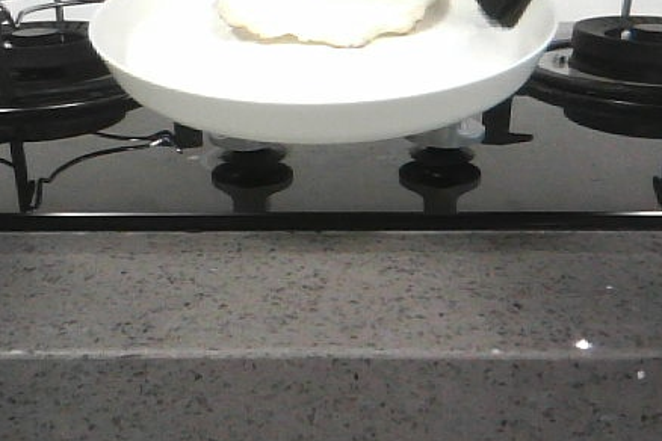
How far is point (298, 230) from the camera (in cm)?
31.0
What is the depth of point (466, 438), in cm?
24.2
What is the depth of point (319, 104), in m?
0.226
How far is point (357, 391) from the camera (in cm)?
23.6
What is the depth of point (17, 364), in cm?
23.4
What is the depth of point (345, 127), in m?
0.234
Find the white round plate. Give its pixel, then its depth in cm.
(159, 29), 33.9 cm
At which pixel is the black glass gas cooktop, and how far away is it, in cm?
(563, 181), 48.6 cm
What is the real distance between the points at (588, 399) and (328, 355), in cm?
8.3
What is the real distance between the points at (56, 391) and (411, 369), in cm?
11.3
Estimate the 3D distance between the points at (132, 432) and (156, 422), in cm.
1.0
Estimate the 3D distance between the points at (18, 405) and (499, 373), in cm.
15.4
